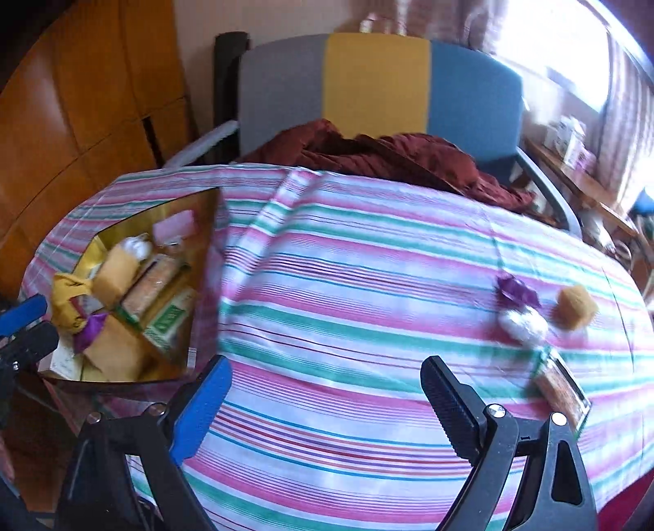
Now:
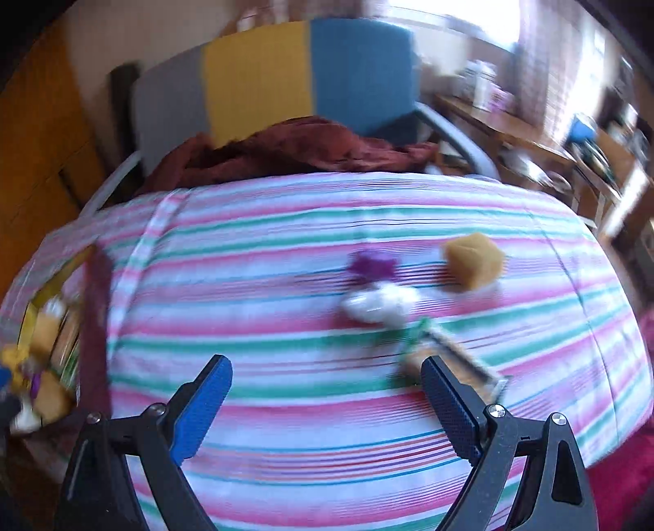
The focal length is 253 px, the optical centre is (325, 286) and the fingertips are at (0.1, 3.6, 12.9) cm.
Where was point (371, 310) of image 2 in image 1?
[524, 330]
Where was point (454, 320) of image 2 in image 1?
[561, 351]
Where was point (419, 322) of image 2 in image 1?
[545, 347]
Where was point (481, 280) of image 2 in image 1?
[579, 324]
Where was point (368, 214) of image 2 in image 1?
[501, 246]
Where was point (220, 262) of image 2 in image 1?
[376, 253]
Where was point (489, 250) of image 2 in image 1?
[589, 302]
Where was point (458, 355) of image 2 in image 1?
[570, 382]
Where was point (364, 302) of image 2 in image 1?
[519, 322]
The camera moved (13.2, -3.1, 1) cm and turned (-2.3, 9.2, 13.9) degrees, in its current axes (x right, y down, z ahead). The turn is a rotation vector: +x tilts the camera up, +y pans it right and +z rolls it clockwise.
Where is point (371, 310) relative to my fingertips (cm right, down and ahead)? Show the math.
Match in image 1: (524, 330)
Lens distortion: too large to triangulate
Depth ≈ 21.8 cm
Right of the camera ≈ 4.1 cm
Down from the camera ≈ 2.2 cm
Offset = (right, down, depth) − fingertips = (4.1, 2.2, 21.8) − (0.1, 3.6, 12.9) = (4.0, -1.4, 8.9) cm
Between the fingers? no
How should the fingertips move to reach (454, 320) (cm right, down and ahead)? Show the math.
Match in image 1: (561, 351)
Lens distortion: too large to triangulate
Depth ≈ 23.6 cm
Right of the camera ≈ 13.4 cm
Down from the camera ≈ 3.5 cm
Offset = (right, down, depth) − fingertips = (13.4, 3.5, 23.6) − (0.1, 3.6, 12.9) = (13.3, -0.1, 10.7) cm
Between the fingers? no
